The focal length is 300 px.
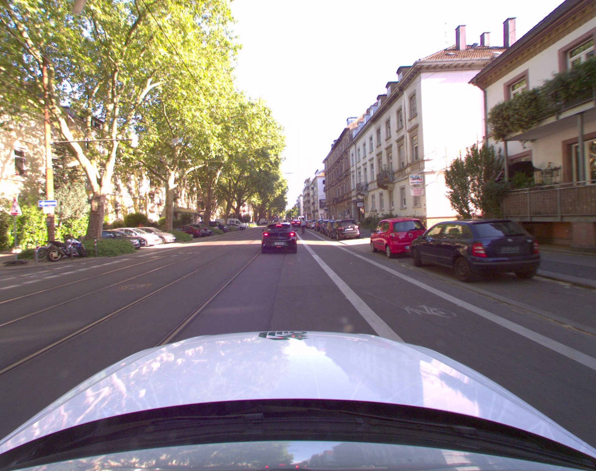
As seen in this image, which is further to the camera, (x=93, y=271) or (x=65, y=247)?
(x=65, y=247)

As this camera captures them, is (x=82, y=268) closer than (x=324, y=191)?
Yes

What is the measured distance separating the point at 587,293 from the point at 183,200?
209 ft

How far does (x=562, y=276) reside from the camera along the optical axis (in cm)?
701

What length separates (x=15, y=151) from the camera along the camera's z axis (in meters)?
23.9

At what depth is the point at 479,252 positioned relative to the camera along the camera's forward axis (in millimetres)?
7012

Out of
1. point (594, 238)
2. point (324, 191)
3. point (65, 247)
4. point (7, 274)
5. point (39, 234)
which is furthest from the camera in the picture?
point (324, 191)

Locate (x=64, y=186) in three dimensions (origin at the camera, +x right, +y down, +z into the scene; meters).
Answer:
(-19.15, -3.97, 22.78)

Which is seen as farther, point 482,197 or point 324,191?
point 324,191

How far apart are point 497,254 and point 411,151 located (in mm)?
19053

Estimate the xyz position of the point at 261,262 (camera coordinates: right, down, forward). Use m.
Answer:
(-1.37, 0.95, 10.77)

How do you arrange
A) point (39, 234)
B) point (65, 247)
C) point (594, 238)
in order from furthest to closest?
point (39, 234) → point (65, 247) → point (594, 238)

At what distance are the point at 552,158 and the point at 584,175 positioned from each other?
2.95 metres

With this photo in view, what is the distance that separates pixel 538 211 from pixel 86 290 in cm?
1422

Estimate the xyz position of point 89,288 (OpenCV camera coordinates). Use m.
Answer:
(-5.24, 1.29, 7.14)

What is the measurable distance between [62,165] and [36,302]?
22863 mm

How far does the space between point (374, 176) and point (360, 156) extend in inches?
260

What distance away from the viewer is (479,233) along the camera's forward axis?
8263mm

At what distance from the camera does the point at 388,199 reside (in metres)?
30.4

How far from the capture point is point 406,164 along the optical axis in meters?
25.4

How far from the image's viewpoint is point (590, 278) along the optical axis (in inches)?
262

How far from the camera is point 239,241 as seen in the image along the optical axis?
23.1 meters

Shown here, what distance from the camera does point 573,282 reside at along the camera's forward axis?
6.61 m
